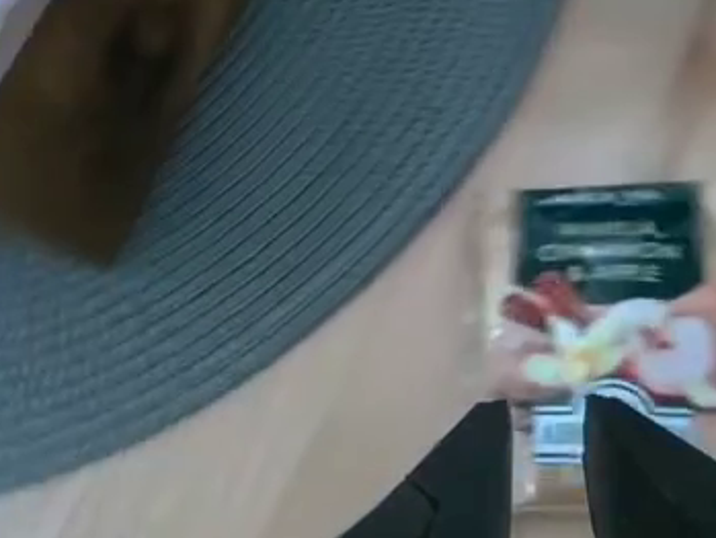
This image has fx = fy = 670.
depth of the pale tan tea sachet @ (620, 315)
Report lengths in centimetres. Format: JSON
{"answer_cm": 14.2}
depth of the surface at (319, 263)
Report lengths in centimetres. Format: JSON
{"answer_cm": 17.1}
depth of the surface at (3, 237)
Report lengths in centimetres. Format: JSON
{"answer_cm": 20.2}
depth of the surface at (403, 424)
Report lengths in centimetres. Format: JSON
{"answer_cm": 15.0}
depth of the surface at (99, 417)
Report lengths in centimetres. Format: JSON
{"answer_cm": 17.4}
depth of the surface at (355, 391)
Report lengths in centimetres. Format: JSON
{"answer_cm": 15.6}
